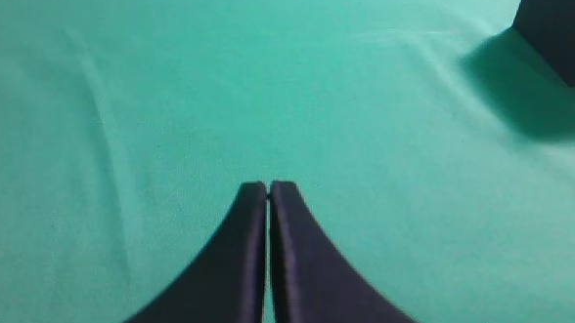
How far are the fingers' ends from the cube @ column 552, row 0 in centimetres? No need to be exact. Answer in JSON.
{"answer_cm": 31}
